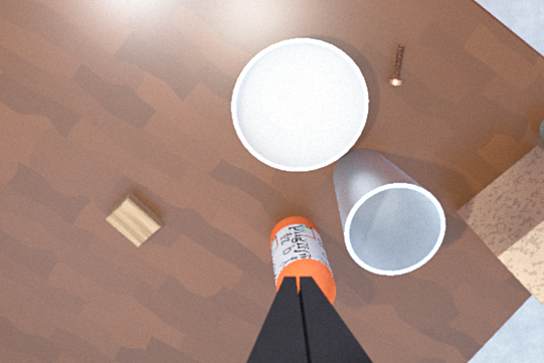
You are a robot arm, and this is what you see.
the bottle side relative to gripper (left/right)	right
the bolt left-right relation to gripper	right
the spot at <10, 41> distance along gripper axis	0.31 m
